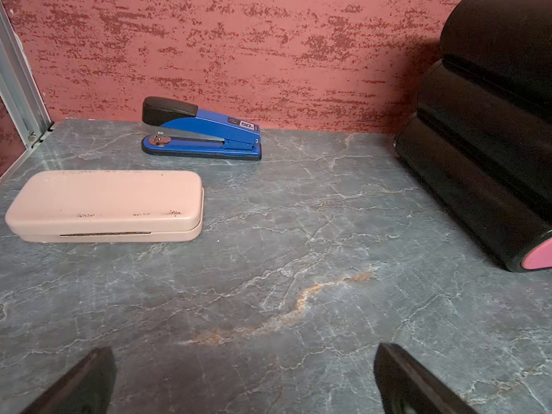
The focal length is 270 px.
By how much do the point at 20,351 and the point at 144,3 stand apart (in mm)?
367

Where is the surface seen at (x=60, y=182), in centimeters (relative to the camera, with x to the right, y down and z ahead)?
(-20.4, -2.2, 23.8)

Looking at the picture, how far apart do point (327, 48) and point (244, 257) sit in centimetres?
30.5

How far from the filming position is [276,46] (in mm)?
381

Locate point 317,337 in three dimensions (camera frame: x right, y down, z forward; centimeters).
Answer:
(2.9, 9.0, 21.1)

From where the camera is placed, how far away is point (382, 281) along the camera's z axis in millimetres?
257

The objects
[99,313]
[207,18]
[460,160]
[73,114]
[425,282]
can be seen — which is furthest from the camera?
[73,114]

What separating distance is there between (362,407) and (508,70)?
0.281m

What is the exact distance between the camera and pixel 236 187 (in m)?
0.318

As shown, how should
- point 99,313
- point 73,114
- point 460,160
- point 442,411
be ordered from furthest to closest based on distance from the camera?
1. point 73,114
2. point 460,160
3. point 99,313
4. point 442,411

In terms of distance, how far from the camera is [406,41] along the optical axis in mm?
404

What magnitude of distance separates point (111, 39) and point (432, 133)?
1.386ft

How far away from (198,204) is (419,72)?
387 mm

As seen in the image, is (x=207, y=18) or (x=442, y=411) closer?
(x=442, y=411)

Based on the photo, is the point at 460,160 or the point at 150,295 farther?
the point at 460,160

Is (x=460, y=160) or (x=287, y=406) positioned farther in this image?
(x=460, y=160)

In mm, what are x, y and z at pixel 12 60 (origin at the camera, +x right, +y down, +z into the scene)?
(-348, -181, 322)

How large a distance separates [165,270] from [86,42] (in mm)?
324

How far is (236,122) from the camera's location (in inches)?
13.47

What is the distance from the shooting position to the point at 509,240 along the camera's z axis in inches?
10.60

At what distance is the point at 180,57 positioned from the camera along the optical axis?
371 mm

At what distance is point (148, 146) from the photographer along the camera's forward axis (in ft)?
1.103

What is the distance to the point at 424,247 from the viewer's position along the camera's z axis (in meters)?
0.295
